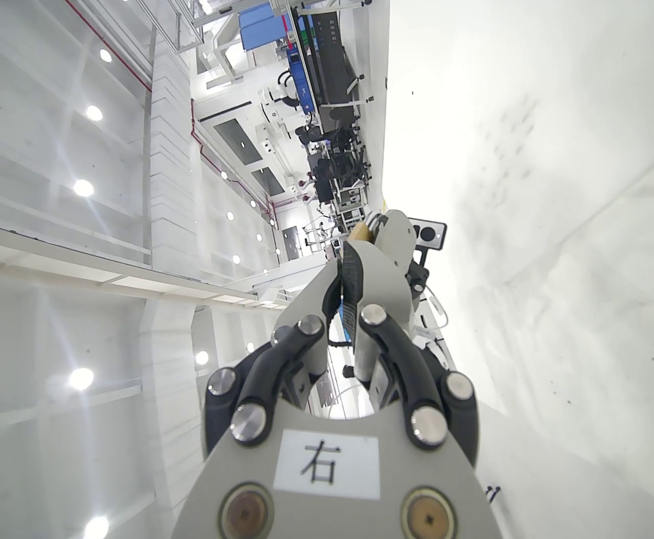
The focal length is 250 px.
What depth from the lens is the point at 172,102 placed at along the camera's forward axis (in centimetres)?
439.5

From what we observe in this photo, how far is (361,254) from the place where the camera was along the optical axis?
108 mm

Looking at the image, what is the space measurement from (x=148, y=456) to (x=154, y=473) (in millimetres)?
222

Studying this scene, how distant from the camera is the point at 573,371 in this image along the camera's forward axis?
0.221m

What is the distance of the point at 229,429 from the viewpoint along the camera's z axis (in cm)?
5.8

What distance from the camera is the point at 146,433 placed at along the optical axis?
2968 millimetres

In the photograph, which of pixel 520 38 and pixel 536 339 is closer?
pixel 520 38

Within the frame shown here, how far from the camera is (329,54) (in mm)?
2721

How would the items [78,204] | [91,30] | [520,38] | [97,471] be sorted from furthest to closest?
[91,30] → [78,204] → [97,471] → [520,38]

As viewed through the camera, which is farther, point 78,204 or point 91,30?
point 91,30

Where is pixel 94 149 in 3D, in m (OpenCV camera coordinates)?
(-3.662, -1.657, 3.451)

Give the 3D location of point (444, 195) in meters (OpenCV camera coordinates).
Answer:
(0.164, -0.091, 0.357)

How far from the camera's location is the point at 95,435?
246.7 cm

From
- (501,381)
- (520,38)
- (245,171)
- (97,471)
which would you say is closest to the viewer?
(520,38)

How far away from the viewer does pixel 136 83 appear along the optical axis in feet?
13.793

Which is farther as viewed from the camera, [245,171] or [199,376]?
[245,171]

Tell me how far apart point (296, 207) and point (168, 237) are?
338.7cm

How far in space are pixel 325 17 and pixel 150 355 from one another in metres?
4.582

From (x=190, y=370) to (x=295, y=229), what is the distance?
13.292 ft

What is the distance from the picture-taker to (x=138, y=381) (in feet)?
10.433

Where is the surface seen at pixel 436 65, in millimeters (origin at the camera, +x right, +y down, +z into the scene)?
(118, -220, 271)

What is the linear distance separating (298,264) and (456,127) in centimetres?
590.7

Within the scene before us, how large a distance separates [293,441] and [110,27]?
6.347 m
